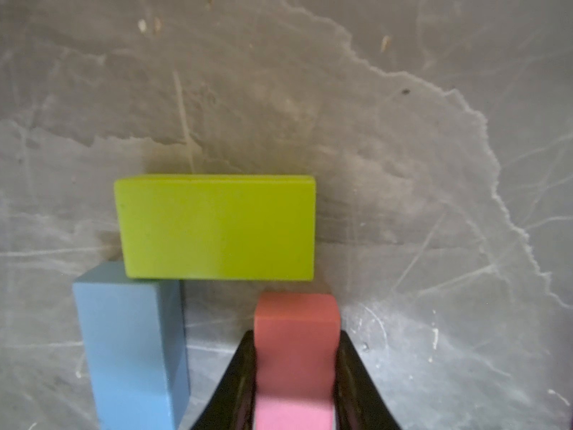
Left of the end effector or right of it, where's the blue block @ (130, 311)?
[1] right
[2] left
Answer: 2
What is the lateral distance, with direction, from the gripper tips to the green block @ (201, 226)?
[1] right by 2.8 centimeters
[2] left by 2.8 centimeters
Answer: 2
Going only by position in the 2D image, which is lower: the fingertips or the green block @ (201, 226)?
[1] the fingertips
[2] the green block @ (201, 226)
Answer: 1
